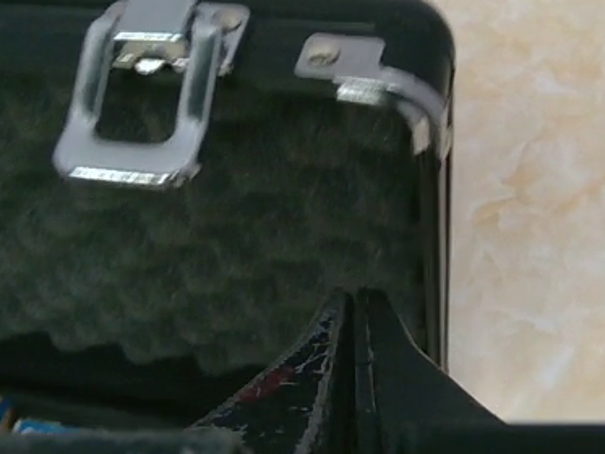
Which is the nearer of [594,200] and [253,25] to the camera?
[253,25]

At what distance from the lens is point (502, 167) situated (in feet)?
1.164

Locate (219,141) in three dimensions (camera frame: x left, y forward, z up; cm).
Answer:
(1.8, 16.0, 1.9)

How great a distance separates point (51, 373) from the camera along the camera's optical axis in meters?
0.329

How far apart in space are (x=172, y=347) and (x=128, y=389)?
0.035m

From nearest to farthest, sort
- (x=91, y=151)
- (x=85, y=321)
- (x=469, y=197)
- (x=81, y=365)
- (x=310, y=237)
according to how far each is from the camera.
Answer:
(x=91, y=151), (x=310, y=237), (x=85, y=321), (x=81, y=365), (x=469, y=197)

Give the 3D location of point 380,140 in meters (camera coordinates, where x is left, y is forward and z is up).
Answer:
(-0.016, 0.139, 0.017)

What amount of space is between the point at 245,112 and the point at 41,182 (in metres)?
0.080

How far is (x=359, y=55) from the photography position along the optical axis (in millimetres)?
123

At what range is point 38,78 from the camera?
0.500ft

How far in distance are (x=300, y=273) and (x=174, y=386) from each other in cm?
12.9

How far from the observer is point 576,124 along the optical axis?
0.353m

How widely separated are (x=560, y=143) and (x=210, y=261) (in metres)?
0.216

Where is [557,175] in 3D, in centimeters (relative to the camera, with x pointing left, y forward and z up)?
(-13.1, 34.7, 2.6)

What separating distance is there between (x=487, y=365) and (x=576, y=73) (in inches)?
6.41

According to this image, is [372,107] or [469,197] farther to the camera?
[469,197]

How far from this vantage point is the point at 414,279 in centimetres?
19.2

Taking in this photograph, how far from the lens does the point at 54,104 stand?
0.163 meters

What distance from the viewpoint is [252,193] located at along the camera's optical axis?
17.5 cm

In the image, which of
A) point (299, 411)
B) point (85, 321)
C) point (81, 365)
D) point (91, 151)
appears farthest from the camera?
point (81, 365)

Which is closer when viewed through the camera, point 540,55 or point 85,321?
point 85,321

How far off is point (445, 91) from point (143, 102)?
57mm

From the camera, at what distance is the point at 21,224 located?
22.9 cm
